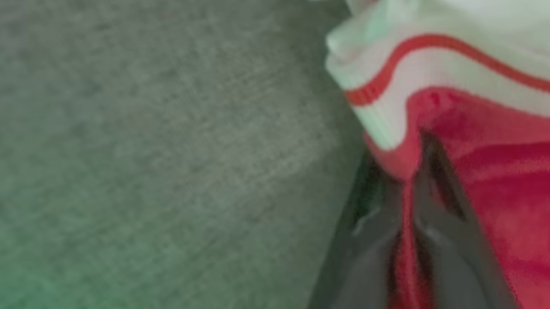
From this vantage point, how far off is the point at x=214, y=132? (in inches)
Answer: 3.9 in
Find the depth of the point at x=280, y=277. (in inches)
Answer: 4.1 in
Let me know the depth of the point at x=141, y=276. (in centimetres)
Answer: 10.0 cm
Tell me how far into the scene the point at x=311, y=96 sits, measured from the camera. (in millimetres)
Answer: 101 mm
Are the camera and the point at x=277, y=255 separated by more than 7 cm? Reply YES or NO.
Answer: YES
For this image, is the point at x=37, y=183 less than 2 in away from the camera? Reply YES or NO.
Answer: NO
